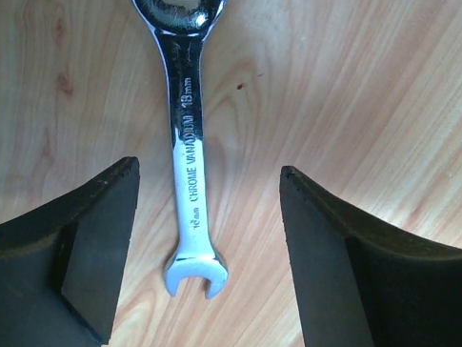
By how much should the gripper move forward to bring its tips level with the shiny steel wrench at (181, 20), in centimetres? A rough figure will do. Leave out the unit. 3
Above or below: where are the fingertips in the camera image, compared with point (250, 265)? above
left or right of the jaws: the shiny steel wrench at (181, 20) left
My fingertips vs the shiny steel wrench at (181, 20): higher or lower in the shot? lower
